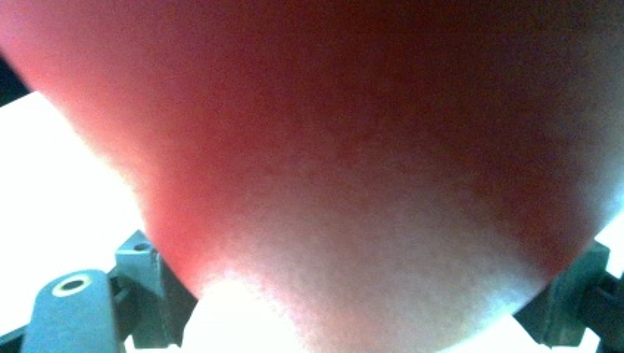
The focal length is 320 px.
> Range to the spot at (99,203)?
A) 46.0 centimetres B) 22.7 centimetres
B
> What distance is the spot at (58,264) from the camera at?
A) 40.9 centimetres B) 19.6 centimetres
B
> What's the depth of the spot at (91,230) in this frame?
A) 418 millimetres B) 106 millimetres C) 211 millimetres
C
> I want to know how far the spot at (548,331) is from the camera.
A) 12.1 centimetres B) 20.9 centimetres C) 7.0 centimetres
C
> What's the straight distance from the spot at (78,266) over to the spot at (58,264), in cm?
1.5 centimetres.
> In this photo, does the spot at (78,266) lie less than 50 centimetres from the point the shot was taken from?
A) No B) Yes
B
